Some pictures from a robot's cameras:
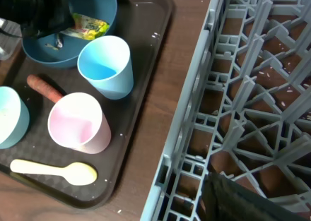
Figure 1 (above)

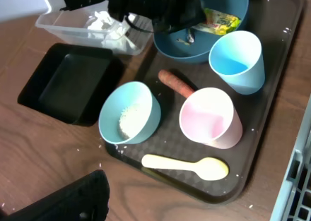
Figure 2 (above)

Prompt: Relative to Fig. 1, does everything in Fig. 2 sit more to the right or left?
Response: right

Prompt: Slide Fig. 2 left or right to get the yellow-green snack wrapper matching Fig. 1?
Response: left

